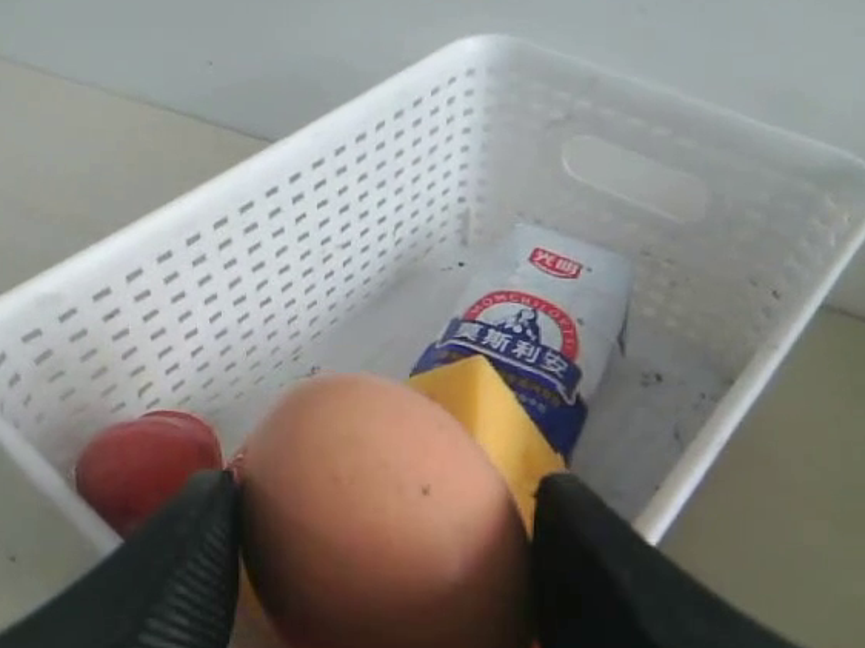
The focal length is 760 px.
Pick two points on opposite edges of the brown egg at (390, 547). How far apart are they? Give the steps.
Actual size ≈ 4.0 cm
Edges: (246, 560), (525, 536)
Size in the image = √((525 - 246)² + (560 - 536)²) = 280 px
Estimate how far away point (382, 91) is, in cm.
24.7
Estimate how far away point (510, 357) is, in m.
0.216
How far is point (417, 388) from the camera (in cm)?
17.8
